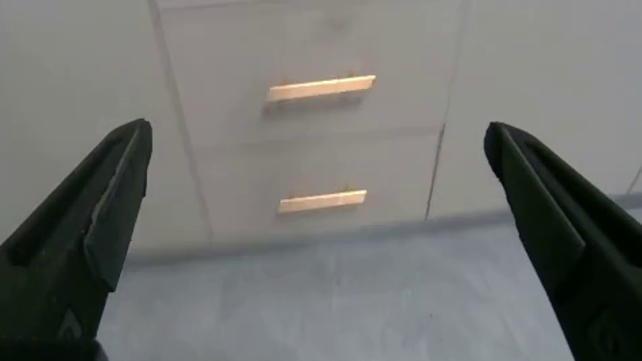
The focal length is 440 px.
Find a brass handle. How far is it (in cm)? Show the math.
Pixel: (355, 84)
Edges: (268, 94), (372, 81)
Span in the image = √((372 - 268)² + (94 - 81)²) = 105 px
True span ≈ 15.8 cm
Distance from the camera = focal length · true span / span in the image = 440 · 15.8 / 105 = 66.2 cm
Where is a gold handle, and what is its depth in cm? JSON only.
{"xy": [347, 198], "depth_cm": 81.8}
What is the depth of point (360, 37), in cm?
62.5
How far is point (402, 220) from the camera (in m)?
0.901
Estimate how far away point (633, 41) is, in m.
0.697
